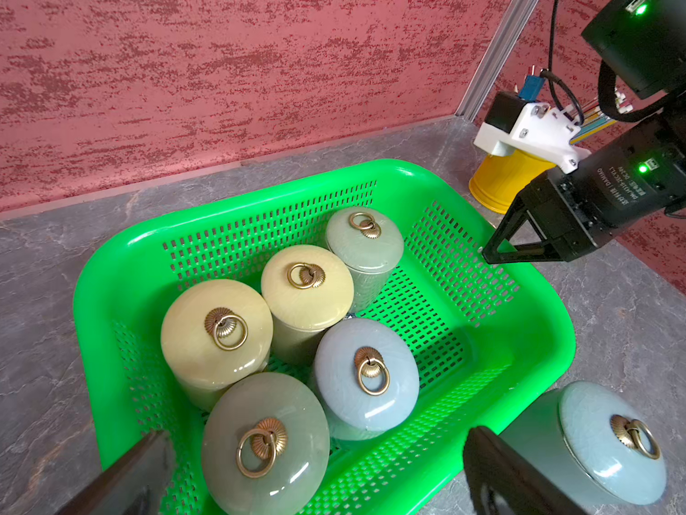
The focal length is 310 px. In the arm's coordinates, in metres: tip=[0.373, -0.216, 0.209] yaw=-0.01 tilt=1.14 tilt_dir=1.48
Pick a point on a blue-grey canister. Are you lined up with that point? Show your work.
Blue-grey canister: pixel (366, 376)
Going straight down, the gripper lands at: (288, 480)
Error right in the image ≈ 0.052 m
Error up in the image ≈ 0.061 m
Image right, in the arm's axes = (cos(yaw), sin(yaw)) = (cos(-0.01), sin(-0.01)) = (1.000, -0.010)
Image up, in the arm's axes = (-sin(yaw), cos(yaw)) = (0.010, 1.000)
Move = error right × image right + error up × image up = 0.052 × (1.000, -0.010) + 0.061 × (0.010, 1.000) = (0.053, 0.060) m
Target = tip + move = (0.373, -0.216) + (0.053, 0.060) = (0.426, -0.156) m
Distance to move = √(0.053² + 0.060²) = 0.080 m
Lined up (within 0.02 m)? 0.080 ≥ 0.02, so no
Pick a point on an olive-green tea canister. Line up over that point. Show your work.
Olive-green tea canister: pixel (265, 447)
Going straight down, the gripper lands at: (288, 480)
Error right in the image ≈ -0.015 m
Error up in the image ≈ 0.016 m
Image right, in the arm's axes = (cos(yaw), sin(yaw)) = (cos(-0.01), sin(-0.01)) = (1.000, -0.010)
Image up, in the arm's axes = (-sin(yaw), cos(yaw)) = (0.010, 1.000)
Move = error right × image right + error up × image up = -0.015 × (1.000, -0.010) + 0.016 × (0.010, 1.000) = (-0.015, 0.016) m
Target = tip + move = (0.373, -0.216) + (-0.015, 0.016) = (0.358, -0.200) m
Distance to move = √((-0.015)² + 0.016²) = 0.022 m
Lined up to begin with (within 0.02 m)? 0.022 ≥ 0.02, so no
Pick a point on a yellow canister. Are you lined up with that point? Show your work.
Yellow canister: pixel (215, 334)
Going straight down, the gripper lands at: (288, 480)
Error right in the image ≈ -0.057 m
Error up in the image ≈ 0.081 m
Image right, in the arm's axes = (cos(yaw), sin(yaw)) = (cos(-0.01), sin(-0.01)) = (1.000, -0.010)
Image up, in the arm's axes = (-sin(yaw), cos(yaw)) = (0.010, 1.000)
Move = error right × image right + error up × image up = -0.057 × (1.000, -0.010) + 0.081 × (0.010, 1.000) = (-0.056, 0.082) m
Target = tip + move = (0.373, -0.216) + (-0.056, 0.082) = (0.317, -0.134) m
Distance to move = √((-0.056)² + 0.082²) = 0.099 m
Lined up (within 0.02 m)? 0.099 ≥ 0.02, so no
